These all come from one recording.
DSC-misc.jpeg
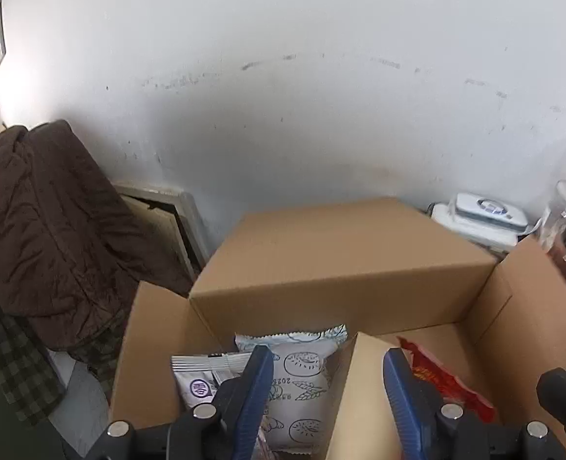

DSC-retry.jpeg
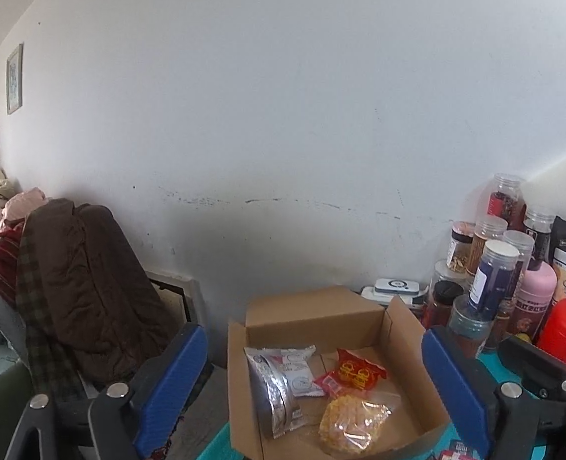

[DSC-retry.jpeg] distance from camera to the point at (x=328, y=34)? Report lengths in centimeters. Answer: 52.1 cm
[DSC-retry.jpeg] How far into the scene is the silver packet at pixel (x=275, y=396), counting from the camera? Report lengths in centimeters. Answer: 35.8 cm
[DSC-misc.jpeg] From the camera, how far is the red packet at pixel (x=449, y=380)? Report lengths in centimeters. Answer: 16.2 cm
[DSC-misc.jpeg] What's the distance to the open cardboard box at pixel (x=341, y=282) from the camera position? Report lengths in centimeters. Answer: 19.5 cm
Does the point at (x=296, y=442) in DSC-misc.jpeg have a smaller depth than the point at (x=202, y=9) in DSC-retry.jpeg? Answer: yes
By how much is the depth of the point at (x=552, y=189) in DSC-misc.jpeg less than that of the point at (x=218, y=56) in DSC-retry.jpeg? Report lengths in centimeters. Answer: 36.1 cm
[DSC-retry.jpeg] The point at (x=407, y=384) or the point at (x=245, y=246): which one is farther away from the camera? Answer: the point at (x=245, y=246)
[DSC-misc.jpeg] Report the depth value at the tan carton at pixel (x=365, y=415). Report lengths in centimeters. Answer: 13.9 cm
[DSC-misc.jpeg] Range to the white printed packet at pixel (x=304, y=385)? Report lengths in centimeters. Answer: 17.9 cm
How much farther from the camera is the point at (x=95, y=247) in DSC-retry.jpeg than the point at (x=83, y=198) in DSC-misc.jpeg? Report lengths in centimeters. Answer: 16.2 cm
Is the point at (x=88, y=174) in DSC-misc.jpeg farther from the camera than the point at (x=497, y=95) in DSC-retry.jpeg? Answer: yes
